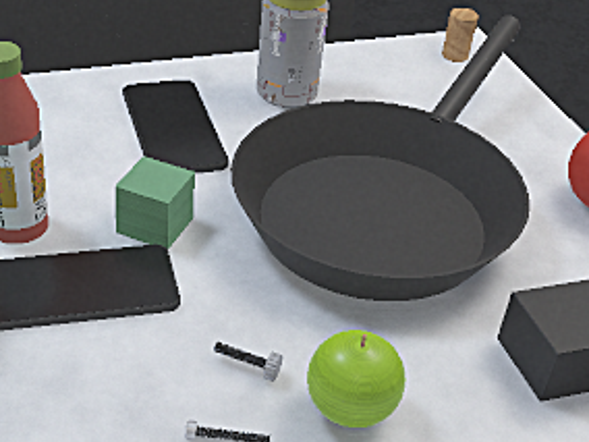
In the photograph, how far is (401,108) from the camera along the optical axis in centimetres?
89.5

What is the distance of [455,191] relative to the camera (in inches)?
34.29

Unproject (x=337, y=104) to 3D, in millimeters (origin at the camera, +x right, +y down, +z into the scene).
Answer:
(38, -103, 891)

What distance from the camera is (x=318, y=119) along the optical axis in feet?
2.910

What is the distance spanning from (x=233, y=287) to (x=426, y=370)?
158 millimetres

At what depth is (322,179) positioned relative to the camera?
0.868 metres

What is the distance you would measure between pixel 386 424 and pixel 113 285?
0.226 metres

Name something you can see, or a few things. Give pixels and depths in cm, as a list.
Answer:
- cylinder (459, 34): 104.2 cm
- box (585, 337): 67.7 cm
- pan (384, 189): 86.4 cm
- phone (73, 287): 72.4 cm

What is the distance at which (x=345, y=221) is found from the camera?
0.824 meters

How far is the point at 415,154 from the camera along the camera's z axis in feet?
2.939

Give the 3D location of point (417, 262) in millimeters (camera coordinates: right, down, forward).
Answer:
(98, 33, 791)

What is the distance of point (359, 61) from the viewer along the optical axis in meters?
1.047

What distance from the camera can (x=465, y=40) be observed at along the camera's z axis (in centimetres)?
104.7
